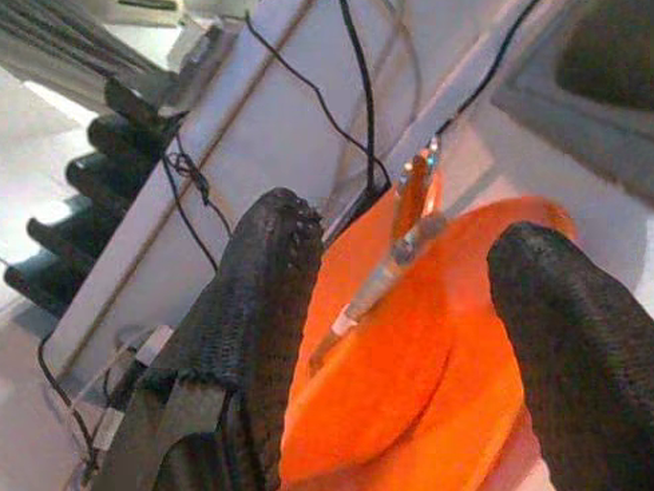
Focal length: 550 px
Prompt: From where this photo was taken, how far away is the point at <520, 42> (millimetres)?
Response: approx. 519 millimetres

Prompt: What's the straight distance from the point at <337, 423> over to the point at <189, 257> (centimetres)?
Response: approx. 49 centimetres

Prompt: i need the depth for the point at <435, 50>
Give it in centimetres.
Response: approx. 56 centimetres

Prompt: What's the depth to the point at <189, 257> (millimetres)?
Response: approx. 669 millimetres

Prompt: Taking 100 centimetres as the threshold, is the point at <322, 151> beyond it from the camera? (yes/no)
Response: no

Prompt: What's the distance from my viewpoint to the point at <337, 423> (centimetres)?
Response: approx. 21 centimetres

